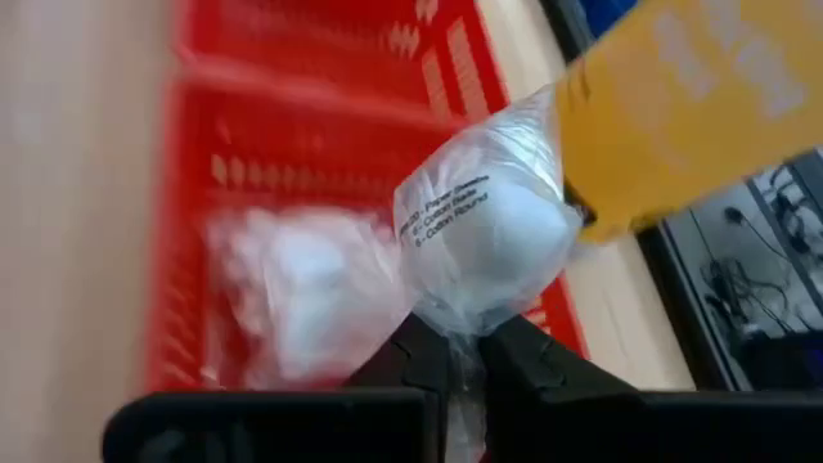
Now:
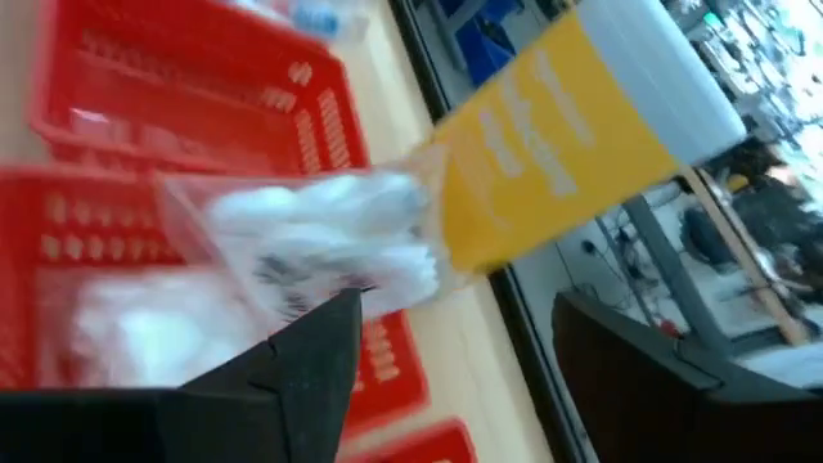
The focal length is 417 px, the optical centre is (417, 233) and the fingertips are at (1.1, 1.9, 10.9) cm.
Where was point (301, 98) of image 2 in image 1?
[426, 36]
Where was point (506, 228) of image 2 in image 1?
[678, 169]
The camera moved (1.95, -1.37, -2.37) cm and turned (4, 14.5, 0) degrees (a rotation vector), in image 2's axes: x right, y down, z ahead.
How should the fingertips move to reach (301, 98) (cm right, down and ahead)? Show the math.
Same point in image 1: (426, 36)
Lens distortion: small
Corrected for the turn = (426, 36) rotated by (-4, -14.5, 0) degrees = (320, 66)
Disparity in y = 66 - 98 = -32 px
Pixels from centre = 66 - 233 = -167 px
Depth = (focal length * move down - pixels from centre * move ahead) / disparity = (417 * (-1.37) - (-167) * (-2.37)) / (-32) = (-571.29 - 395.79) / (-32) = -967.08 / (-32) = 30.2 cm
Right of the camera = (x - centre x) * depth / focal length = (301 - 417) * 30.2 / 417 = -8.4 cm
Down from the camera = (y - centre y) * depth / focal length = (98 - 233) * 30.2 / 417 = -9.8 cm
From the fingertips = (right, down, depth) - fingertips = (-8.4, -9.8, 30.2) - (1.1, 1.9, 10.9) = (-9.5, -11.7, 19.3) cm
Between the fingers? no
